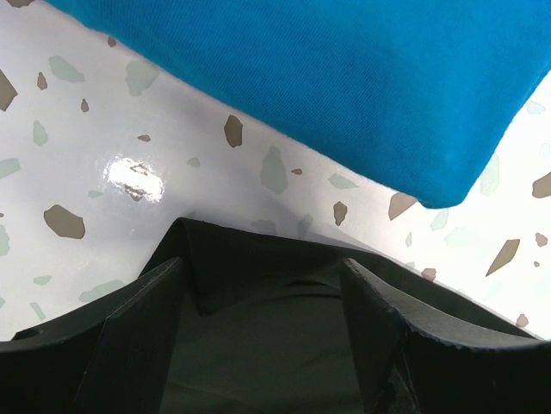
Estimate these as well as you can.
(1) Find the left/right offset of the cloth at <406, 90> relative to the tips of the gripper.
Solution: Maybe 0.041 m right.
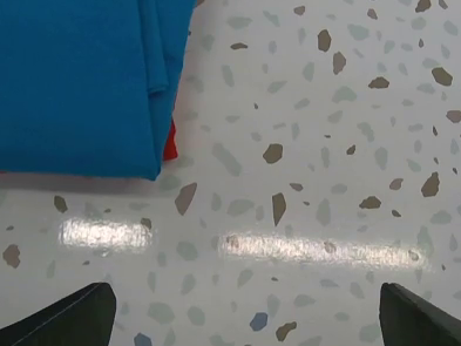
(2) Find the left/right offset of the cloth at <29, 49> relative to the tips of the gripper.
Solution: Maybe 0.139 m left.
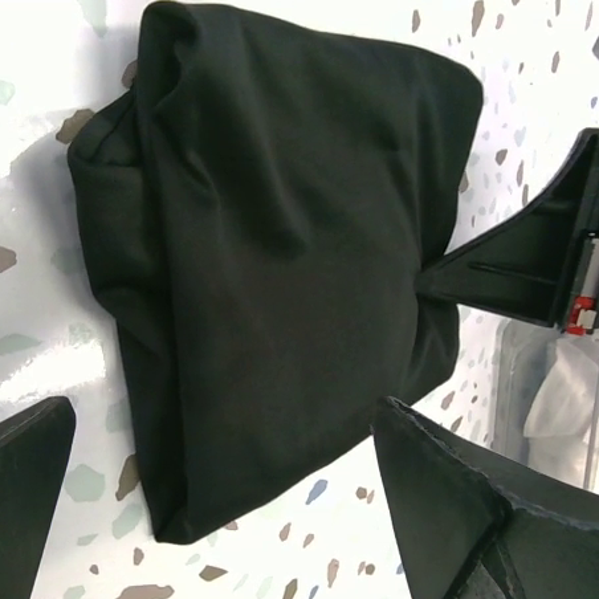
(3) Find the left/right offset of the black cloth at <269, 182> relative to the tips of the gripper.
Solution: Maybe 0.016 m right.
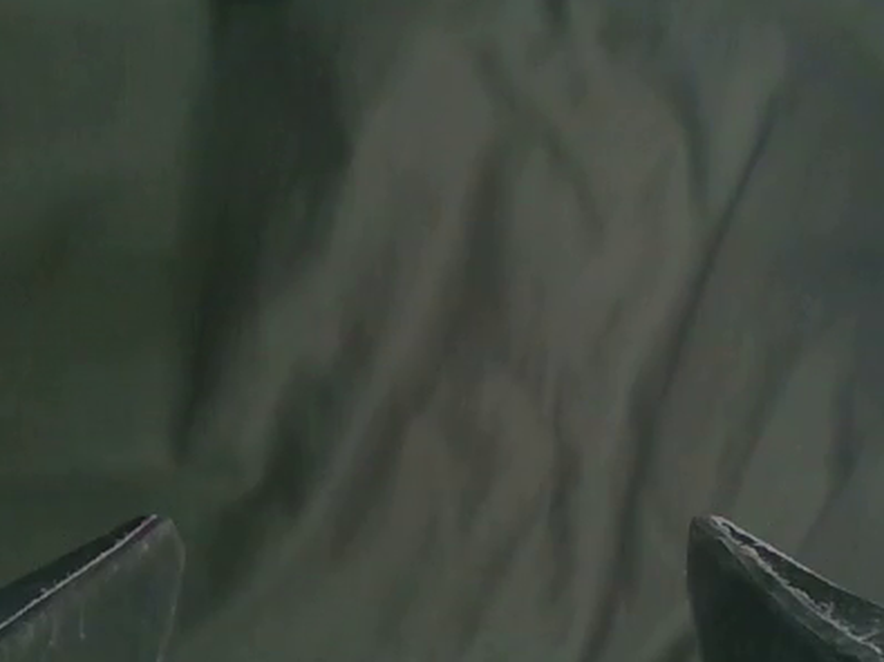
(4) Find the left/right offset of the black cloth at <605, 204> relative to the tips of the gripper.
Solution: Maybe 0.052 m right.
